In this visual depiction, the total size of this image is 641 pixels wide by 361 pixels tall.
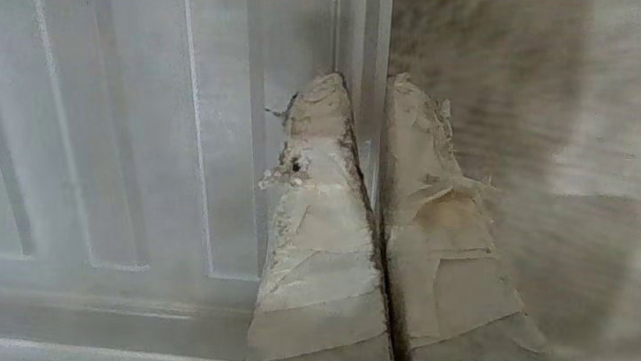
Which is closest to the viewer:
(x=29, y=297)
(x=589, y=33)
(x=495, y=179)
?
(x=589, y=33)

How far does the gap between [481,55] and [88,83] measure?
0.091 metres

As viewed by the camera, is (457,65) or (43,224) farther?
(43,224)

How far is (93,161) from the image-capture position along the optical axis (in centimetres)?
14.1

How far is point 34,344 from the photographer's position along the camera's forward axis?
0.156m

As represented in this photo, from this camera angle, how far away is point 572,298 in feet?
0.514

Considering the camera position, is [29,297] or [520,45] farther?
[29,297]

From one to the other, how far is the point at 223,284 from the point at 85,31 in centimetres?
7.5

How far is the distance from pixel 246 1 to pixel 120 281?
0.087m

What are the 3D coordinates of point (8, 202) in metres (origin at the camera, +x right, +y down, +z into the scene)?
(-0.083, 0.006, 0.149)

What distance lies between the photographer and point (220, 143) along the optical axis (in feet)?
0.448

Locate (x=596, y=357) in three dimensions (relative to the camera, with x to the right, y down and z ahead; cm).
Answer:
(7.9, 5.1, 16.8)

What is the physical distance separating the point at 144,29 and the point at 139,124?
0.077 ft

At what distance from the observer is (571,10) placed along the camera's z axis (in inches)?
4.58

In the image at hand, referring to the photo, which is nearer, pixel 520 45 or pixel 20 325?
pixel 520 45

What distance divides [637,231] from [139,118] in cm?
12.6

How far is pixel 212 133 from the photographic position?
0.444ft

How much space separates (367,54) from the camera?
12.3 centimetres

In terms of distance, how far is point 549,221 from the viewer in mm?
144

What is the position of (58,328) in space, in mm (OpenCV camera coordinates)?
(-72, 41, 159)

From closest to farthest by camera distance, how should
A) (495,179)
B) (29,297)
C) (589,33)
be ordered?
1. (589,33)
2. (495,179)
3. (29,297)

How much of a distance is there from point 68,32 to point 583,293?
0.479ft

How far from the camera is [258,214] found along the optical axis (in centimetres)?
14.6
